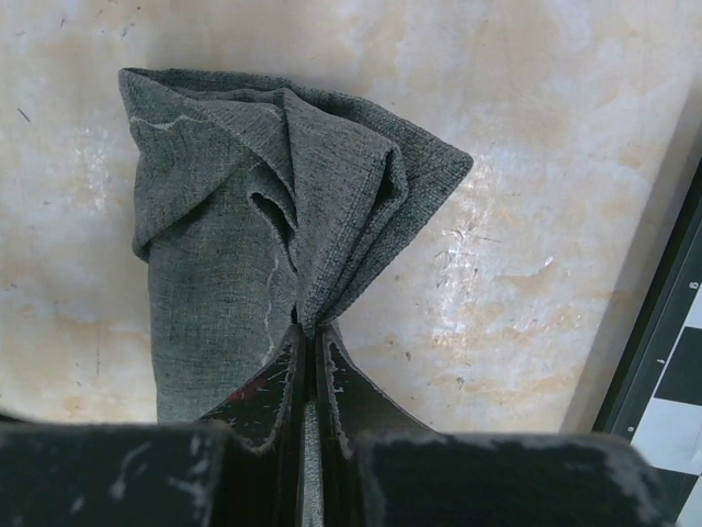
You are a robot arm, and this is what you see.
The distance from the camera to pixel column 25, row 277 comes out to 0.226 metres.
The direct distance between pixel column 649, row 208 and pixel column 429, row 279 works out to 0.098 metres.
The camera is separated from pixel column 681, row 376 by 0.212 metres.
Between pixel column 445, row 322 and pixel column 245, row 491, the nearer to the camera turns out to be pixel column 245, row 491.
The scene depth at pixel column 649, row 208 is 0.210 metres.
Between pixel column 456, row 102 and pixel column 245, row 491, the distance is 0.186 metres.
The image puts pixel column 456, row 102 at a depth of 0.198 metres.
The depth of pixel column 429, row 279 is 0.222 metres.
